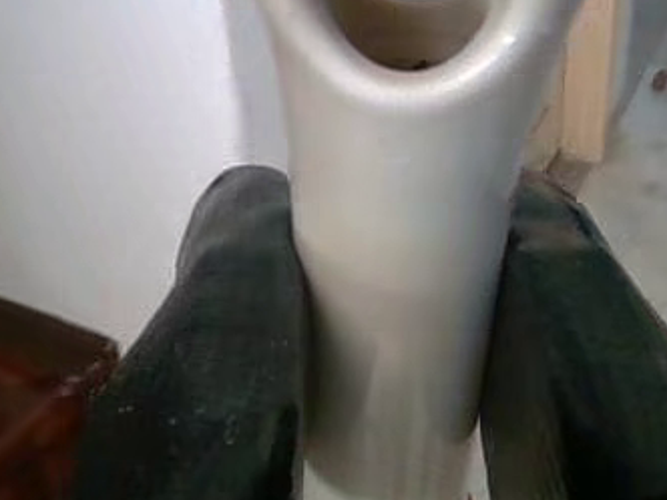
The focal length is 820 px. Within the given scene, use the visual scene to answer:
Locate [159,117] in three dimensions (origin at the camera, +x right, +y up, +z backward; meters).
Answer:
(-0.120, 0.092, -0.558)

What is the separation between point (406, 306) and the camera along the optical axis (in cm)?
7.3

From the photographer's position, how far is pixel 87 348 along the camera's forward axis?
759 millimetres

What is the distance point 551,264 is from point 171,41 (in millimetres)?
479

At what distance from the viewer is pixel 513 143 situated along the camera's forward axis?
0.066 metres

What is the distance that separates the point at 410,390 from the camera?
0.264 feet

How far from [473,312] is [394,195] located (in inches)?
0.67

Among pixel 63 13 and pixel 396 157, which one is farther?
pixel 63 13

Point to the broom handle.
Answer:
[410, 91]

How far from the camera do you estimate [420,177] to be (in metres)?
0.065

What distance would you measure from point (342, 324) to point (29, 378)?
79.2 cm

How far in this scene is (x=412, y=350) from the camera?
77 mm

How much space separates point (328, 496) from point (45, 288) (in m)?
0.713

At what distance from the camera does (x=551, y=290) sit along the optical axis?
0.072 metres

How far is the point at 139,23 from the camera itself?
20.61 inches

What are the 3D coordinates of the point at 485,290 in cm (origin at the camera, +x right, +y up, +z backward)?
(1.4, -0.4, -7.6)
